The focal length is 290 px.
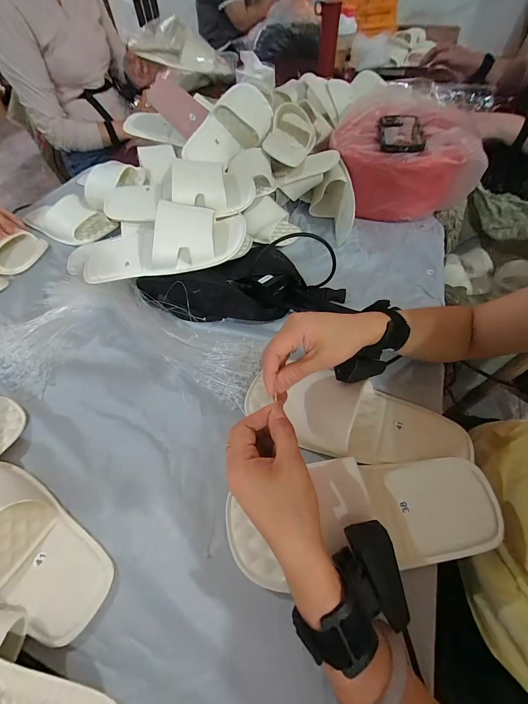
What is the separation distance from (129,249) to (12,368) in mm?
250

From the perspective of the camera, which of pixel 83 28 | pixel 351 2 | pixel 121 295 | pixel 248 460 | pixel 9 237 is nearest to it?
pixel 248 460

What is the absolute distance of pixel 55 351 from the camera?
0.446m

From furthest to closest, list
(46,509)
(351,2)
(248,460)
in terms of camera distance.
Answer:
1. (351,2)
2. (46,509)
3. (248,460)

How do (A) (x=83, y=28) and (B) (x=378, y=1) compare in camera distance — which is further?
(B) (x=378, y=1)

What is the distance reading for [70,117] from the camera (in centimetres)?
90.6

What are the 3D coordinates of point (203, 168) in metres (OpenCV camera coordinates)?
(-0.106, -0.321, 0.506)

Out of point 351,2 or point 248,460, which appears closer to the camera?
point 248,460

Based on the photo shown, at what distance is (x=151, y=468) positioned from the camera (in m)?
0.342

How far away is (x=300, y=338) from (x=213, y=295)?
9.09 inches

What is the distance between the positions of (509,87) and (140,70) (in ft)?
3.800

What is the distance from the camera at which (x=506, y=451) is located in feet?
1.231

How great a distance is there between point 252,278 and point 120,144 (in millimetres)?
864

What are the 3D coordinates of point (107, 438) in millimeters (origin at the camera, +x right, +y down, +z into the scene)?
(-198, 109, 364)

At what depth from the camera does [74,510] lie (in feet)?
1.036

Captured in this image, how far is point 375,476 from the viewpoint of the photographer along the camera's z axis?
0.324m

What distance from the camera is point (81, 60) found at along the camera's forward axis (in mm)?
890

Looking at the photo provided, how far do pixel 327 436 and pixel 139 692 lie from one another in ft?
0.882

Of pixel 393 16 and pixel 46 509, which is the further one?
pixel 393 16

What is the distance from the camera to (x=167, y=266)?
467 millimetres

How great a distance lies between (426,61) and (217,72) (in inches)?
26.43

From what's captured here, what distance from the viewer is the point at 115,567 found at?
0.963ft

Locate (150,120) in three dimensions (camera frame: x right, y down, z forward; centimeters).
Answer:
(-26.5, -53.9, 67.1)
